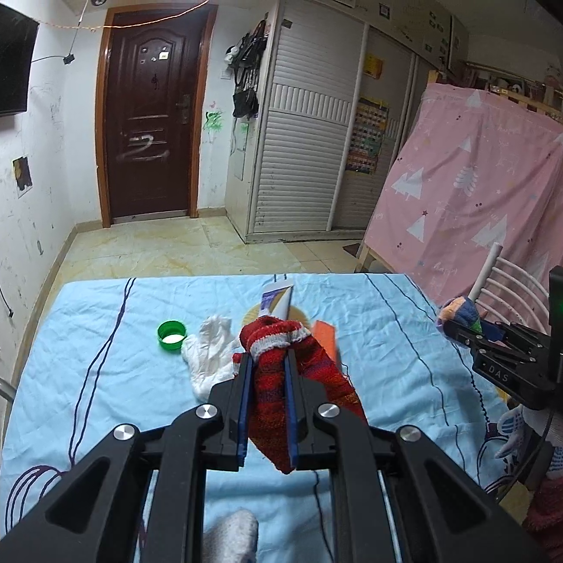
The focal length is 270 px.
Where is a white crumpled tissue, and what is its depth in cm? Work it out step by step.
Location: (209, 354)
Edge pixels: (187, 365), (234, 349)
Size in pixels = √((234 − 187)² + (365 − 349)²) = 50 px
Physical size ≈ 4.7 cm
Distance = focal length × physical size / size in pixels = 270 × 4.7 / 50 = 25.4 cm
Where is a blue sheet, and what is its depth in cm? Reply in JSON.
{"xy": [92, 368], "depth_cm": 22.1}
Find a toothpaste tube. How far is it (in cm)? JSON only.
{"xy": [276, 298], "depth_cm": 25.4}
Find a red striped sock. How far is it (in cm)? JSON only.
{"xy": [269, 397], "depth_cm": 10.2}
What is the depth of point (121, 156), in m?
1.787
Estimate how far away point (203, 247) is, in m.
1.941
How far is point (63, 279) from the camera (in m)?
1.439
